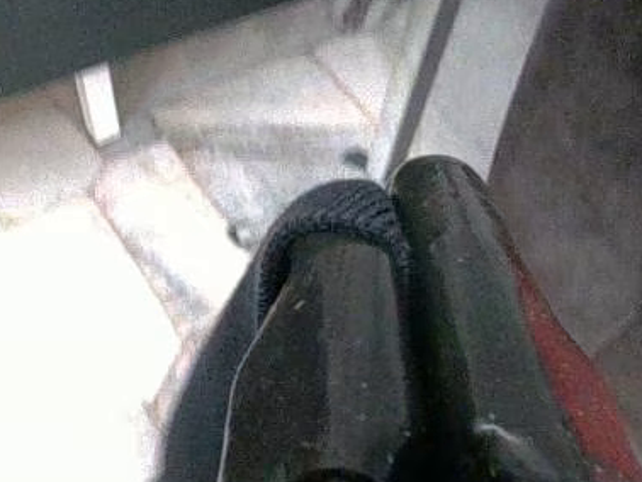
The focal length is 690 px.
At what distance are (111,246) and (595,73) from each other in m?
0.589

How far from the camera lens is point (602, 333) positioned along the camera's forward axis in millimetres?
675

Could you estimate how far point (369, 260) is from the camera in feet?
0.229

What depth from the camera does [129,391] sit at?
76.1cm

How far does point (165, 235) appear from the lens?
87.9cm

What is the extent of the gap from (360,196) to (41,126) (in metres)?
0.977

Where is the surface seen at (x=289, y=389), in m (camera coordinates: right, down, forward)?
(-0.003, 0.013, 0.060)

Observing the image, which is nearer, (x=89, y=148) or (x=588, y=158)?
(x=588, y=158)

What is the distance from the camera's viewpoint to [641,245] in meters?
0.591

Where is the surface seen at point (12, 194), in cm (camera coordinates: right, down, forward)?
(-40.7, -6.2, 88.9)

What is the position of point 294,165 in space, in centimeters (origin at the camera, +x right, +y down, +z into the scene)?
(-3.7, -10.6, 96.4)

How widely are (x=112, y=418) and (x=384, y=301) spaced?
74.2 centimetres

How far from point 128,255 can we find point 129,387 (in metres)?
0.178

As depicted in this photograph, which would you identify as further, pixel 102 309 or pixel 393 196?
pixel 102 309

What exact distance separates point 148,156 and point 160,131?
0.162 ft

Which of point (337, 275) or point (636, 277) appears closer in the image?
point (337, 275)

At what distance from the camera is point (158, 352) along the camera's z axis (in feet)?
2.595

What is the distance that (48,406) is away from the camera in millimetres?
742

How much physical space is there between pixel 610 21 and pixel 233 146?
558mm

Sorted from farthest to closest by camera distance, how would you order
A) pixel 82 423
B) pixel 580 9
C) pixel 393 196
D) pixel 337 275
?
pixel 82 423, pixel 580 9, pixel 393 196, pixel 337 275

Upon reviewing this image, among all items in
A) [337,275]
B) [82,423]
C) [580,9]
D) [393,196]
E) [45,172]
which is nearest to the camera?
[337,275]

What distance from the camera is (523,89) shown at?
68.1 cm

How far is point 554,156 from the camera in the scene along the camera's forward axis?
636mm
